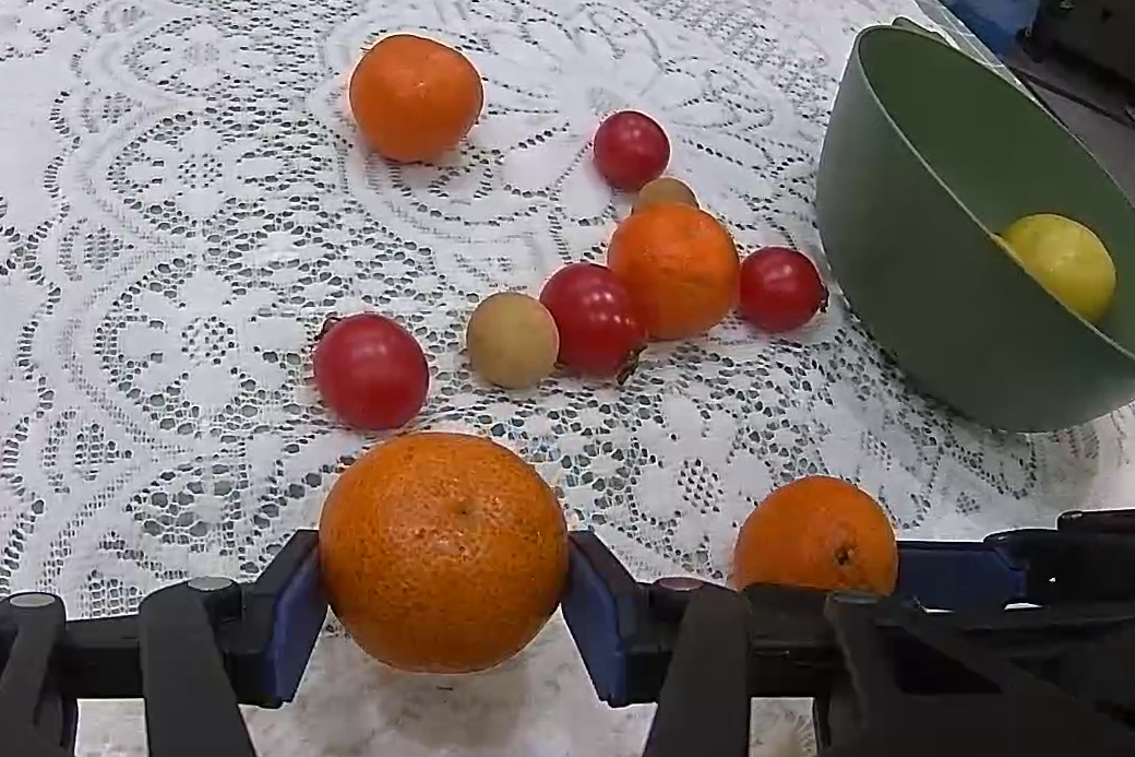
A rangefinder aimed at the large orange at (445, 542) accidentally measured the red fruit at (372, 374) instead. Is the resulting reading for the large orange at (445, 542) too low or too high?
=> too high
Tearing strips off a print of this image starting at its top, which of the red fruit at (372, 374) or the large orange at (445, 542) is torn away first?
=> the red fruit
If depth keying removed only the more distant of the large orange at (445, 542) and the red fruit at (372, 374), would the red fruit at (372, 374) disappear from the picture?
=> yes
